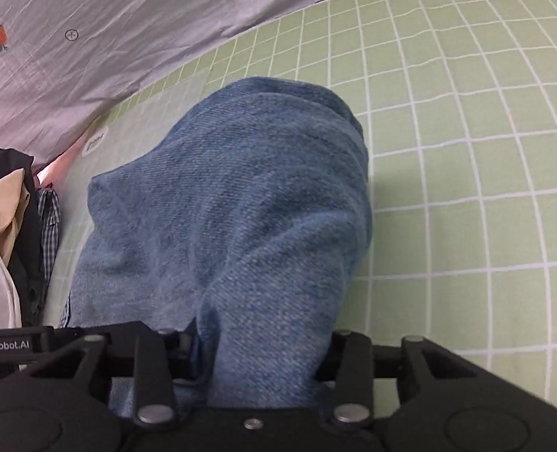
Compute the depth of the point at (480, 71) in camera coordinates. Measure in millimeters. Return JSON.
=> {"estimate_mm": 226}
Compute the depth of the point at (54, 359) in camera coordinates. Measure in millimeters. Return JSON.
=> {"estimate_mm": 67}
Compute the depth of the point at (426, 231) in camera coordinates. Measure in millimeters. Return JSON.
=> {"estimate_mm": 209}
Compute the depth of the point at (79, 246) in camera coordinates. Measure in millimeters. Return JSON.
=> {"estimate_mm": 466}
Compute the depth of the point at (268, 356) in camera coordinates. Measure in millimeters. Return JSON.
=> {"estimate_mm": 89}
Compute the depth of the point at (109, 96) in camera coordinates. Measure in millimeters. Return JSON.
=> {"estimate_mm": 588}
